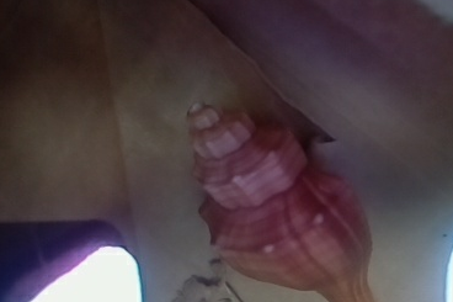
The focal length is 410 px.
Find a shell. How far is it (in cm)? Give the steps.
Location: (287, 223)
Edge pixels: (261, 280), (319, 170)
Apparent span = √((319 − 261)² + (280 − 170)²) = 124 px
Physical span ≈ 2.7 cm
Distance = focal length × physical span / apparent span = 410 × 2.7 / 124 = 8.9 cm
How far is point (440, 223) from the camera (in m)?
0.111
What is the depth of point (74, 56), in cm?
10.5
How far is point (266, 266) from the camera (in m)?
0.085
